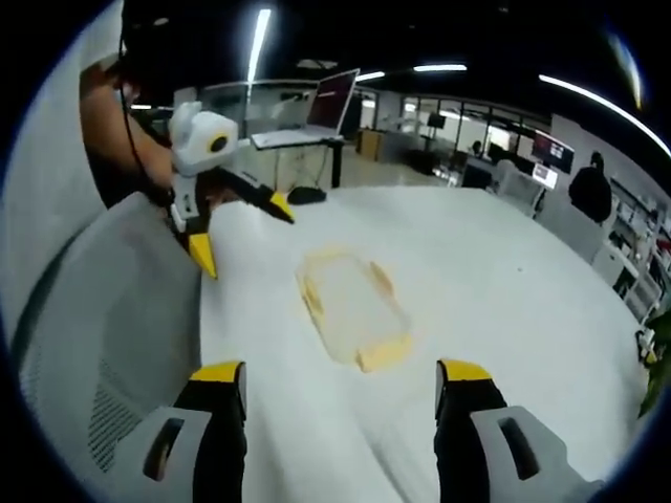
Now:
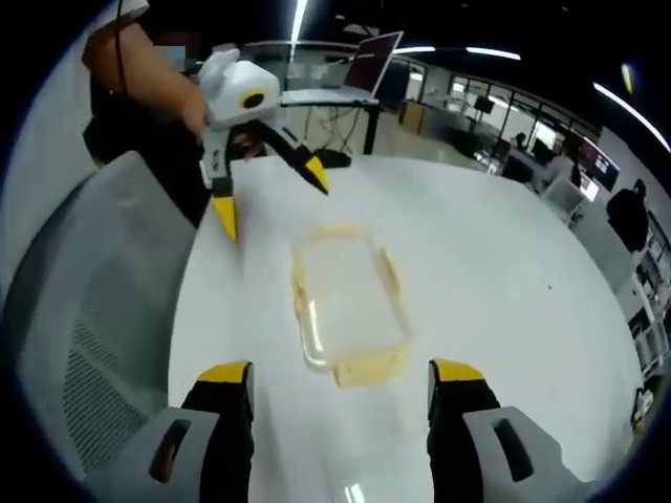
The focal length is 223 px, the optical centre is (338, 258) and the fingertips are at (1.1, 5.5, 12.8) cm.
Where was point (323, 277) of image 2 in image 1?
[328, 289]
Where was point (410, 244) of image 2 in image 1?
[393, 256]
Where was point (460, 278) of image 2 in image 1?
[440, 276]
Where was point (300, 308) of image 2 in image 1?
[317, 316]
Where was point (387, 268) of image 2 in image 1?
[378, 276]
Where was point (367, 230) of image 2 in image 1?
[354, 250]
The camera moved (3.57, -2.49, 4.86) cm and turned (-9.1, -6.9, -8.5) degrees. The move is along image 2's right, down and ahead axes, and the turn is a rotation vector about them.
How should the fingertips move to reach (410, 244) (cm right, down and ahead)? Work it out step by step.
Match in image 1: (393, 256)
Lens distortion: too large to triangulate
Depth ≈ 31.1 cm
Right of the camera ≈ 10.4 cm
Down from the camera ≈ -2.0 cm
Offset = (right, down, depth) - fingertips = (10.4, -2.0, 31.1) - (1.1, 5.5, 12.8) = (9.3, -7.5, 18.3) cm
Would closing now pinch that exact spot? no
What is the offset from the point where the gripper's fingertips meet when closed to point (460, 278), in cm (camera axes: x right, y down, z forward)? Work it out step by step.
Match in image 1: (440, 276)
Lens distortion: significant, but it mostly cancels in the depth
Without the rotation = (440, 276) rotated by (9.1, 6.9, 8.5) degrees = (472, 258)
Disparity in y = 258 - 278 = -20 px
Pixels from centre = 258 - 258 = 0 px
Depth = (focal length · move down - pixels from centre · move ahead) / disparity = (223 · (-2.49) - 0 · 4.86) / (-20) = (-555.27 - 0) / (-20) = -555.27 / (-20) = 27.8 cm
Right of the camera ≈ 17.1 cm
Down from the camera ≈ 2.8 cm
Offset = (right, down, depth) - fingertips = (17.1, 2.8, 27.8) - (1.1, 5.5, 12.8) = (16.0, -2.7, 15.0) cm
Would closing now pinch that exact spot? no
